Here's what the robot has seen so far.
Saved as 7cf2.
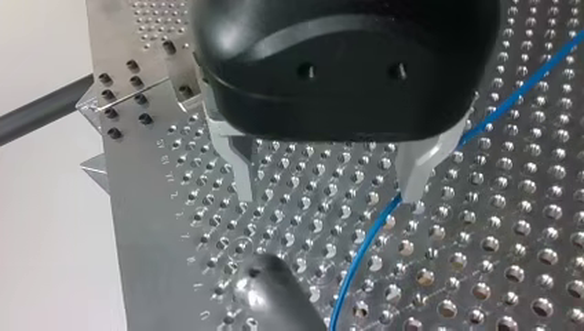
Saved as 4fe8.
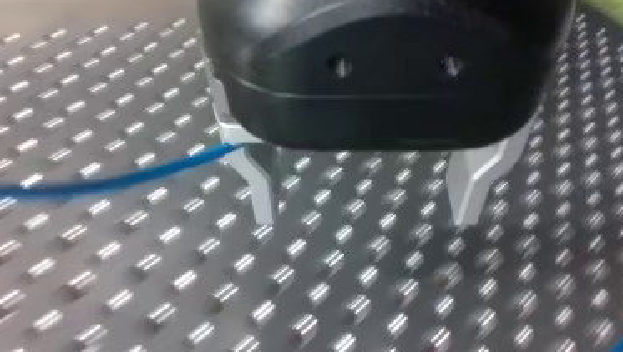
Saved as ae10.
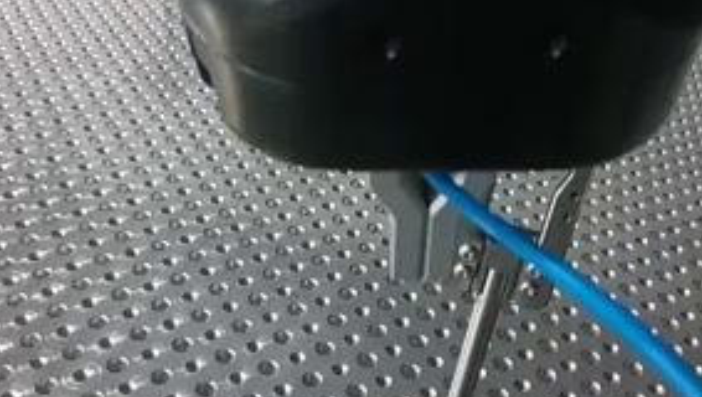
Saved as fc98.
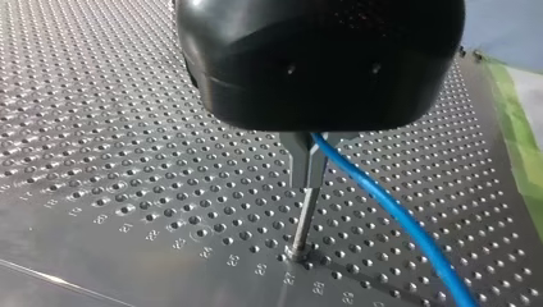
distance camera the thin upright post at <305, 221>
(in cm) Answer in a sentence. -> It's roughly 25.9 cm from the lens.
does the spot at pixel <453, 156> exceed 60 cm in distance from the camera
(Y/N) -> N
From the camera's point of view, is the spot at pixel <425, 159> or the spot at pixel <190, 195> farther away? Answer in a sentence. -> I think the spot at pixel <425, 159>.
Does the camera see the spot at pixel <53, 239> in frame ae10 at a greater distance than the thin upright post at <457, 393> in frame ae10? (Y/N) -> Y
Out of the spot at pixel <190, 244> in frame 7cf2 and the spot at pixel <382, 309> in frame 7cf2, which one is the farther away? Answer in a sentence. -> The spot at pixel <190, 244> in frame 7cf2 is farther.
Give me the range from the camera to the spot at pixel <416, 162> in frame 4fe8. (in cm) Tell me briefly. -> 22.8 cm.
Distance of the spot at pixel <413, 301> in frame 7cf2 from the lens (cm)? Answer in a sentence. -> The camera is 22.2 cm from the spot at pixel <413, 301> in frame 7cf2.
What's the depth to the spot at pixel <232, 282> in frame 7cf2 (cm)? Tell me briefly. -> Maybe 25.8 cm.
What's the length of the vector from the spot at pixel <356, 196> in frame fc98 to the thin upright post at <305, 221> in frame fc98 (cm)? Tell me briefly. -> Around 9.9 cm.
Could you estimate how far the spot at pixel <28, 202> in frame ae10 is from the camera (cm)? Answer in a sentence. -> Its depth is about 40.6 cm.
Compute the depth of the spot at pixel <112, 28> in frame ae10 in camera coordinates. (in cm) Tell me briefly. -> About 60.5 cm.
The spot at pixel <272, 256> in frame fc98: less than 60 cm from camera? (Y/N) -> Y
